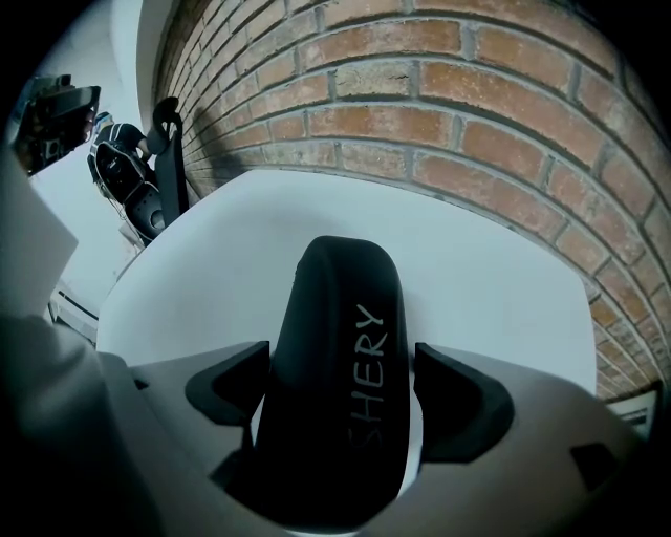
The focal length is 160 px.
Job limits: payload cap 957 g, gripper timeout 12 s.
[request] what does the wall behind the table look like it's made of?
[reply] The wall looks like it's made of reddish brick with mortar joints.
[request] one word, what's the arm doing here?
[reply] Grasping
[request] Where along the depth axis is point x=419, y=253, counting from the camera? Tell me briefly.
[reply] Roughly 15.7 cm from the viewpoint.
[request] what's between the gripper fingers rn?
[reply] a black case with lettering
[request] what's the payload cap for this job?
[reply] 957 g
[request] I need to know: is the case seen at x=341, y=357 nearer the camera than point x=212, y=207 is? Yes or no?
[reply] yes
